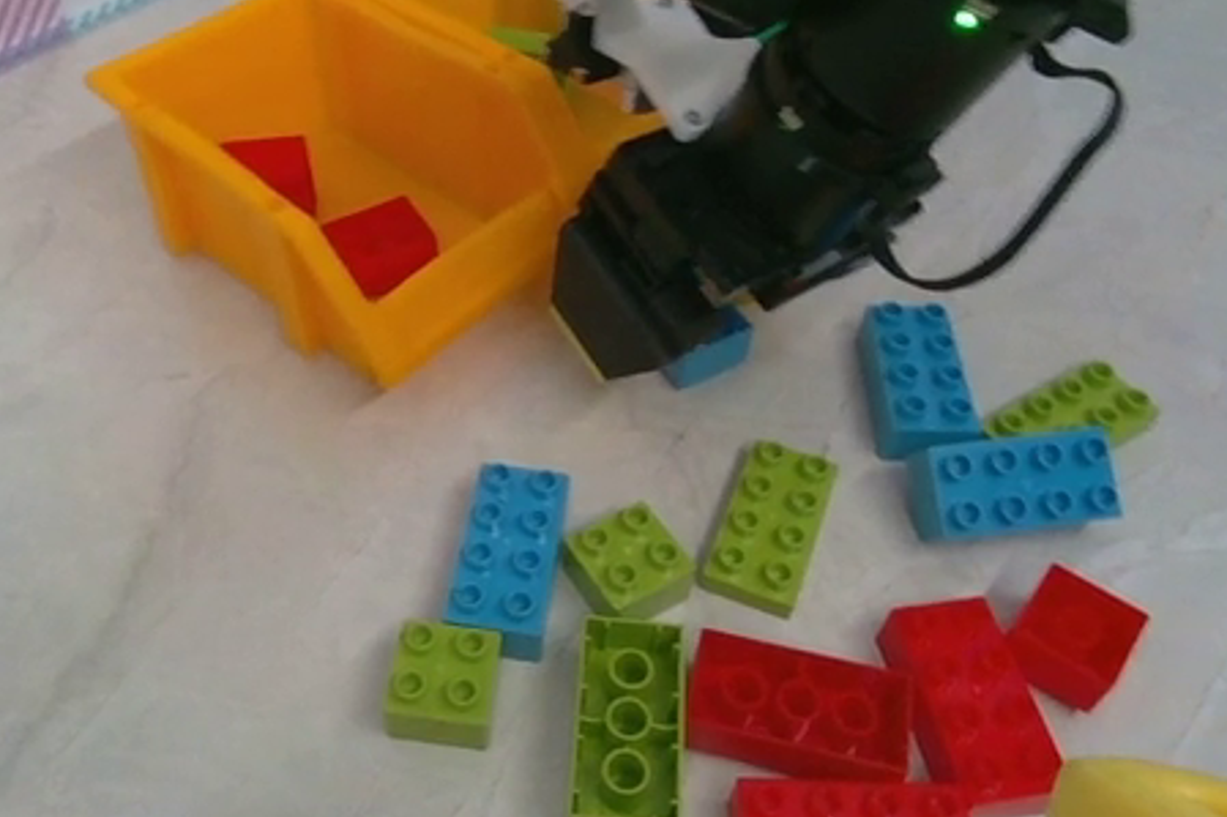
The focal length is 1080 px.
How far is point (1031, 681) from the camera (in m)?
0.336
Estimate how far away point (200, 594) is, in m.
0.368
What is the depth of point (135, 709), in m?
0.342
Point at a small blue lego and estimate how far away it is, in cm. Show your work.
Position in the image: (916, 389)
Endpoints: (866, 388), (959, 364)
Apparent span = sqrt((959 - 866)^2 + (388 - 364)^2) = 96 px
Physical span ≈ 3.5 cm
Depth = focal length * physical span / apparent span = 1080 * 3.5 / 96 = 39.4 cm
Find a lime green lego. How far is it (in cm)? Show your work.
Position in the image: (627, 799)
Endpoints: (578, 730), (684, 738)
Apparent span = sqrt((684 - 578)^2 + (738 - 730)^2) = 106 px
Physical span ≈ 3.1 cm
Depth = focal length * physical span / apparent span = 1080 * 3.1 / 106 = 31.6 cm
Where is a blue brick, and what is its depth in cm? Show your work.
Position in the image: (504, 572)
Endpoints: (456, 552), (556, 569)
Apparent span = sqrt((556 - 456)^2 + (569 - 552)^2) = 101 px
Physical span ≈ 3.3 cm
Depth = focal length * physical span / apparent span = 1080 * 3.3 / 101 = 35.3 cm
